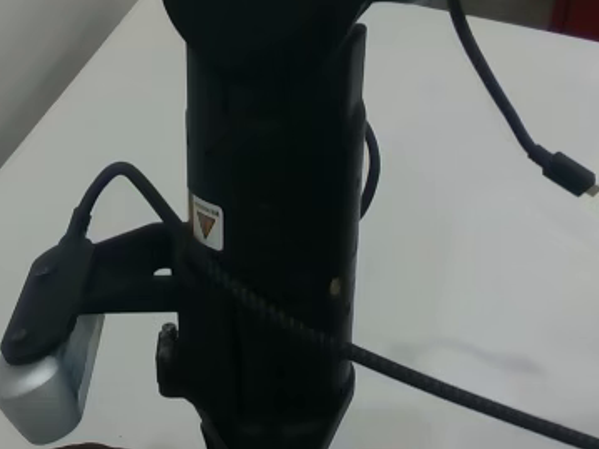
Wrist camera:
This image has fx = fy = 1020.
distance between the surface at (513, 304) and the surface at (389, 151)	0.17 m
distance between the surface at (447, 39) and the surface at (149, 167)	0.27 m
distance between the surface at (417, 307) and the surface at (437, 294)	0.02 m
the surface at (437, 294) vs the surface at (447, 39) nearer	the surface at (437, 294)
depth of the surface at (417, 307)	0.69 m
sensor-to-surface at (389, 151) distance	0.79 m
